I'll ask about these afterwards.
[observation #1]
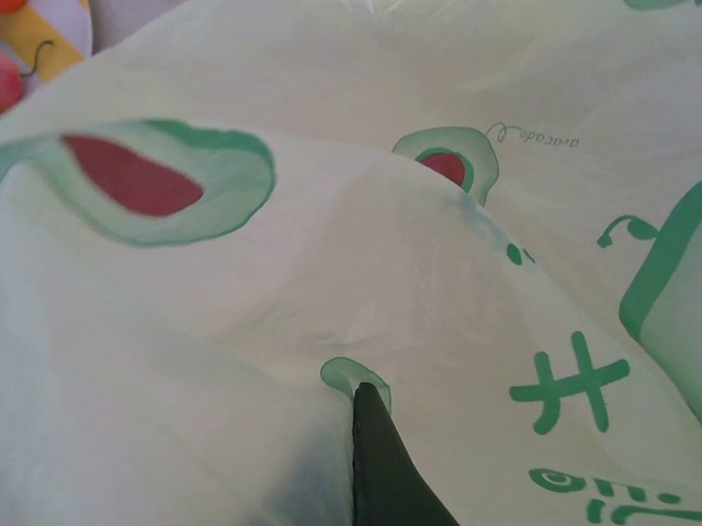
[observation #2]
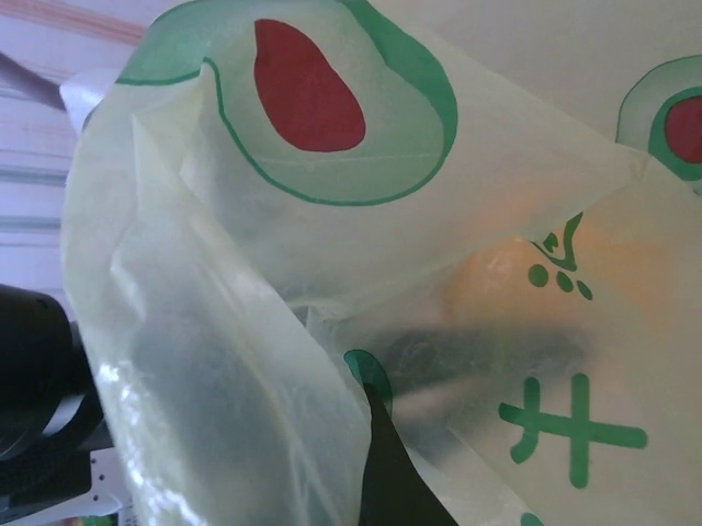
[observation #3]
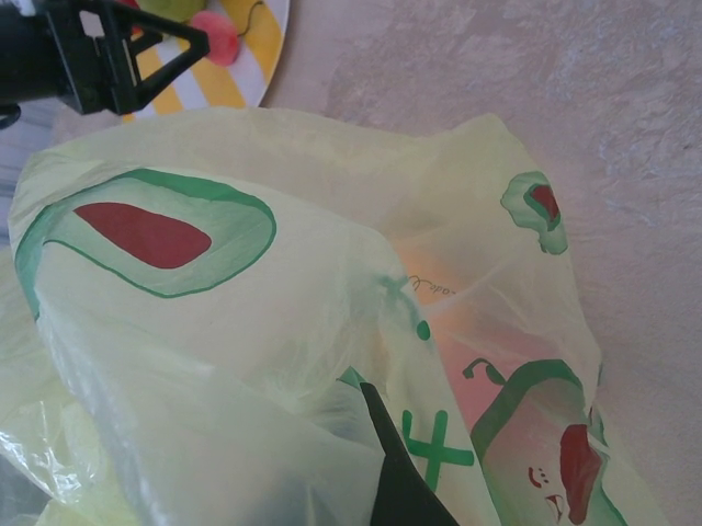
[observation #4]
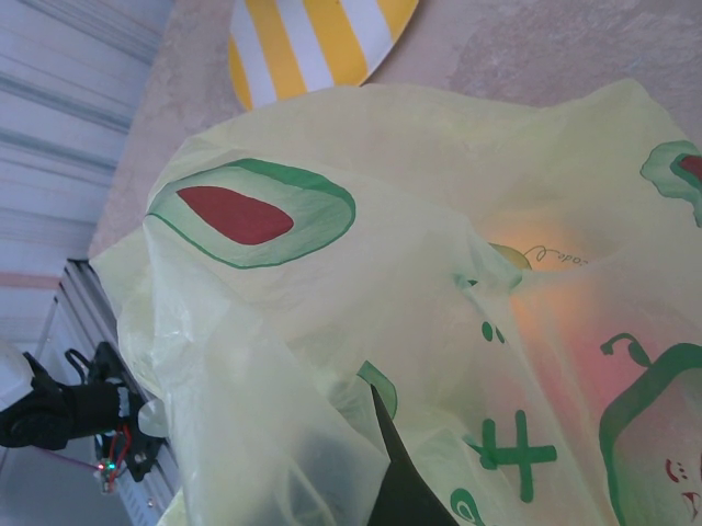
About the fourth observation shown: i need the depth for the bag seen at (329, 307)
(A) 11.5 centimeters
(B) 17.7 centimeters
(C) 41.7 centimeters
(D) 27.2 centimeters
(B)
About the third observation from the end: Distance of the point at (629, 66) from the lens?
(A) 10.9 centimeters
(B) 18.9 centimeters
(B)
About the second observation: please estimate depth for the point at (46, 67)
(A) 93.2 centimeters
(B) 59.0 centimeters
(B)
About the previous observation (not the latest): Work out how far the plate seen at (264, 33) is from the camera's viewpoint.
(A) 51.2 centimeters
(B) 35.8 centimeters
(B)
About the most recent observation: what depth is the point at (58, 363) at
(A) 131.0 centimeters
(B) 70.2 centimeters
(B)
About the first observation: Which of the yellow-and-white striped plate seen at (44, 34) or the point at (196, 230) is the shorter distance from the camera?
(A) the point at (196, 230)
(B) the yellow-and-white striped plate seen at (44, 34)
(A)
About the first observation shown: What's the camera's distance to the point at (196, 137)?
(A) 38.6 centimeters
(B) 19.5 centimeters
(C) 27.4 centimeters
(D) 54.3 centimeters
(C)
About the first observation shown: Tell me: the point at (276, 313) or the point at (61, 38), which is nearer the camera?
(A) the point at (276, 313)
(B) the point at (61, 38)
(A)
